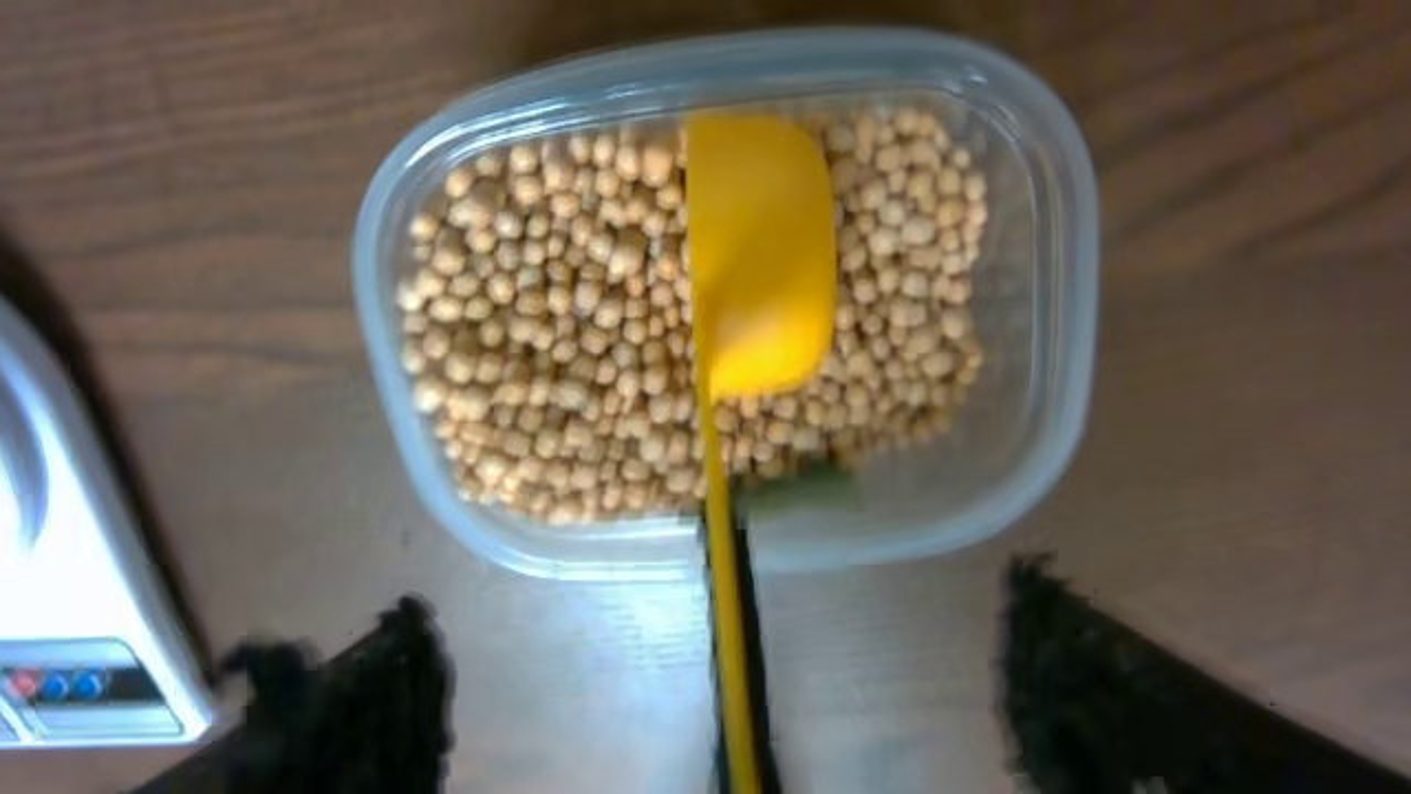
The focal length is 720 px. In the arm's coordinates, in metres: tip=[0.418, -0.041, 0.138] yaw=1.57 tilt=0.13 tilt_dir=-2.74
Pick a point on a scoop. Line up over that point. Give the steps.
Scoop: at (761, 243)
Spot straight below the gripper: (719, 412)
Offset right in the picture ≈ 0.010 m
Offset up in the picture ≈ 0.045 m
Picture right, in the arm's axes = (cos(yaw), sin(yaw)) = (cos(1.57), sin(1.57)) = (0.001, 1.000)
Picture up, in the arm's axes = (-sin(yaw), cos(yaw)) = (-1.000, 0.001)
Move = offset right · picture right + offset up · picture up = 0.010 · (0.001, 1.000) + 0.045 · (-1.000, 0.001) = (-0.045, 0.010) m
New position = tip + move = (0.418, -0.041) + (-0.045, 0.010) = (0.373, -0.031) m
Length of the move = √((-0.045)² + 0.010²) = 0.046 m
Lined up already (within 0.02 m)? 0.046 ≥ 0.02, so no
